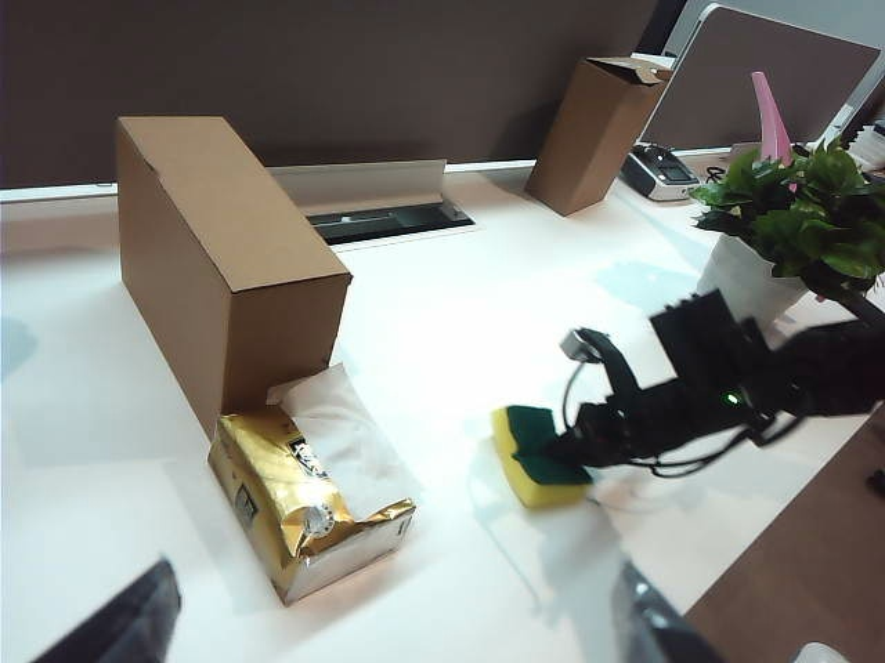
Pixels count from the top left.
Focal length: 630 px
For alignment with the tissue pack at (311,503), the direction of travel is left.
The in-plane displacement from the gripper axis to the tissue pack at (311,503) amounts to 3.6 inches left and 9.2 inches down.
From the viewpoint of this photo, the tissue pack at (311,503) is 17.1 inches away.
